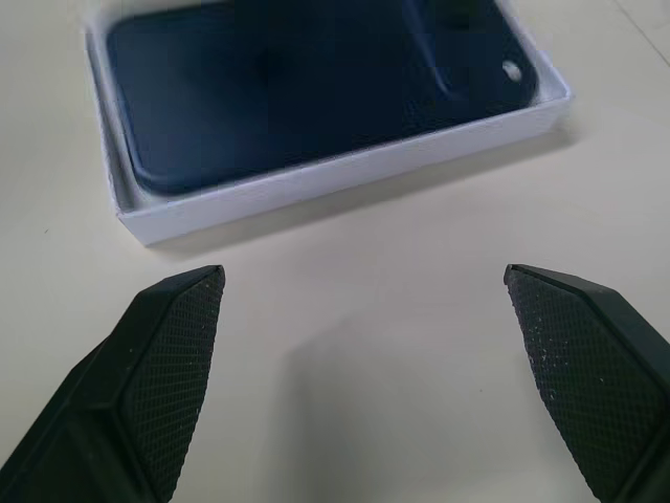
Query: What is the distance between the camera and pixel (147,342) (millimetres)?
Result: 63 mm
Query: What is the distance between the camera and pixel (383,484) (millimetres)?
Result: 124 mm
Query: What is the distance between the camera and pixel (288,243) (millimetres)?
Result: 160 mm
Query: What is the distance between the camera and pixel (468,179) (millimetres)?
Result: 179 mm
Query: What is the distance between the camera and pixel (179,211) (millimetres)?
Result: 146 mm
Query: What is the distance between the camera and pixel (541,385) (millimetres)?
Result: 85 mm
